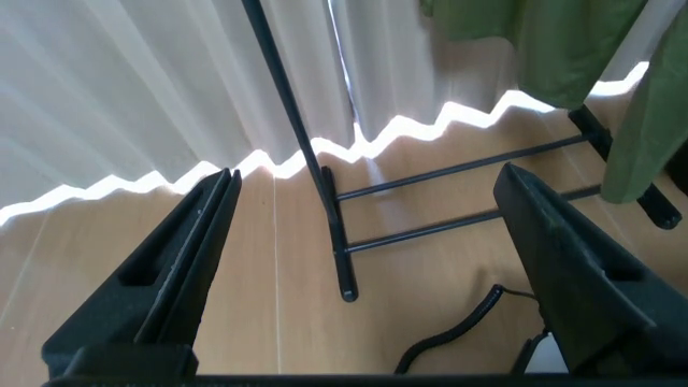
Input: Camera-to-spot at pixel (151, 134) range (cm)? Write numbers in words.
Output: Eighty-seven centimetres
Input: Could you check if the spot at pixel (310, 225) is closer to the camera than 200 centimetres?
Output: Yes
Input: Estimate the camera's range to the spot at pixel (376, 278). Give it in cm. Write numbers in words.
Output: Seventy-six centimetres
